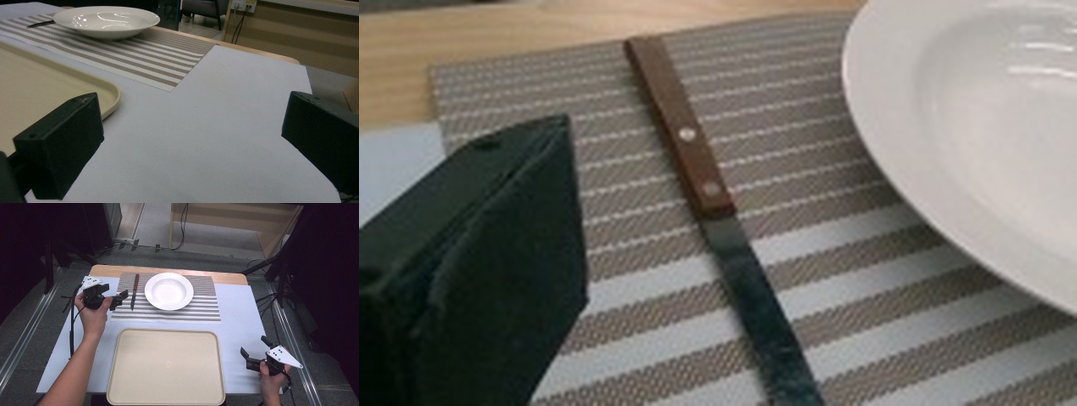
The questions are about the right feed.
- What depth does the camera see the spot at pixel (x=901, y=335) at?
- 25.1 centimeters.
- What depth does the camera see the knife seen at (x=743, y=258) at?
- 26.3 centimeters.
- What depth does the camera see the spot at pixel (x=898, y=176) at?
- 25.1 centimeters.
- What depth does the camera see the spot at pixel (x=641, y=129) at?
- 30.7 centimeters.
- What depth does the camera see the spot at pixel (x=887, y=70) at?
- 29.4 centimeters.
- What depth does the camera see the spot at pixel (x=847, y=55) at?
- 29.0 centimeters.
